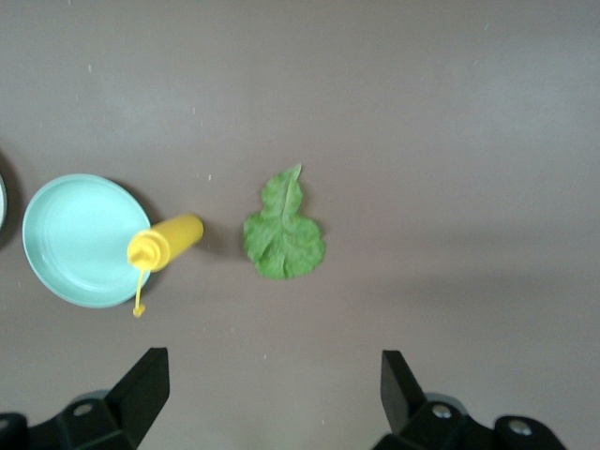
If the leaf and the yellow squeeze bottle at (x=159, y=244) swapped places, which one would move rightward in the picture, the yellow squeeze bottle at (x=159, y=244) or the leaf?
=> The yellow squeeze bottle
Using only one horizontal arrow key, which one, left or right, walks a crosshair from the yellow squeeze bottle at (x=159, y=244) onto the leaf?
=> Right
